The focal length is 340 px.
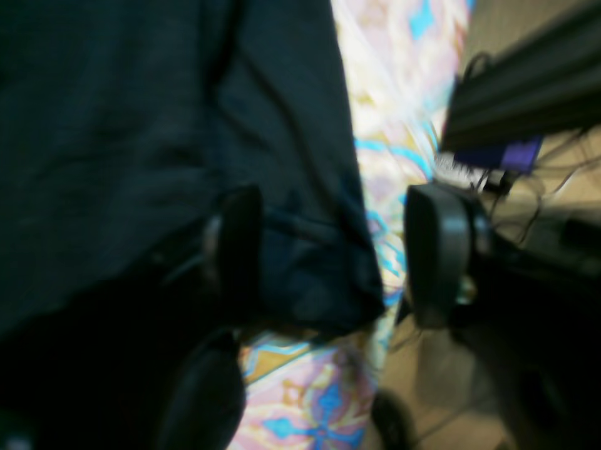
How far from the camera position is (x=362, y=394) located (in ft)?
0.647

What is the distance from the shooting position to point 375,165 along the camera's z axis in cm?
18.3

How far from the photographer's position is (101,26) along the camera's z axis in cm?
17.4

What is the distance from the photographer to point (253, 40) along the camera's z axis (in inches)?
6.67

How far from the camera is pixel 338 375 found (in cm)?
19.6

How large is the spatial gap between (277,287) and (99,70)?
134 mm

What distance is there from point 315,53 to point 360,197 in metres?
0.076

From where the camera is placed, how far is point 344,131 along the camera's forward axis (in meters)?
0.174

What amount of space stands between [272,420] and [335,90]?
7.39 inches

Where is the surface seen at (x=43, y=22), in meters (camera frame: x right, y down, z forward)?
(-0.120, -0.095, 0.176)

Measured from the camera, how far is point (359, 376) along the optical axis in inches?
7.73

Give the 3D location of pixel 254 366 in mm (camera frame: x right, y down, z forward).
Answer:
(-25, 81, 198)

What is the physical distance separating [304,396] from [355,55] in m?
0.191

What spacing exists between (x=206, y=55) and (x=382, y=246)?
0.130 m

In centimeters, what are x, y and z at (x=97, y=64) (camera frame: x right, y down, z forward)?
(-9.5, -7.6, 17.4)

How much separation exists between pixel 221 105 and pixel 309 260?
9.0 cm

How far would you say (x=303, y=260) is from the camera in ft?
0.585

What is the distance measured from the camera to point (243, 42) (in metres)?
0.170
